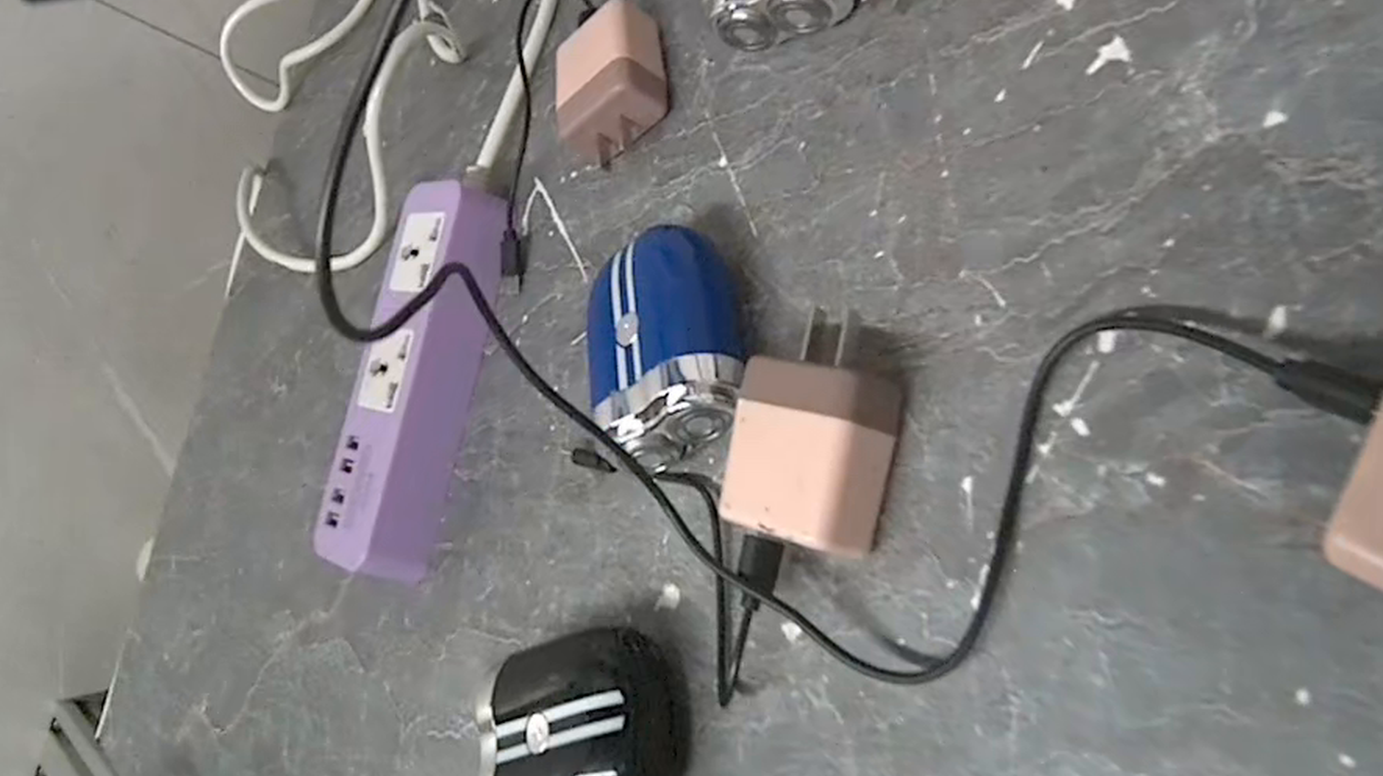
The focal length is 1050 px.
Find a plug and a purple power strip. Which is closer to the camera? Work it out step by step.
Plug: at (819, 414), depth ≈ 28.3 cm
Purple power strip: at (382, 505), depth ≈ 42.7 cm
Depths: 28.3 < 42.7
Closer to the camera: plug
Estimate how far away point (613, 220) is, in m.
0.417
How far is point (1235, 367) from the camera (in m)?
0.235
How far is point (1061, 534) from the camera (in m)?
0.252
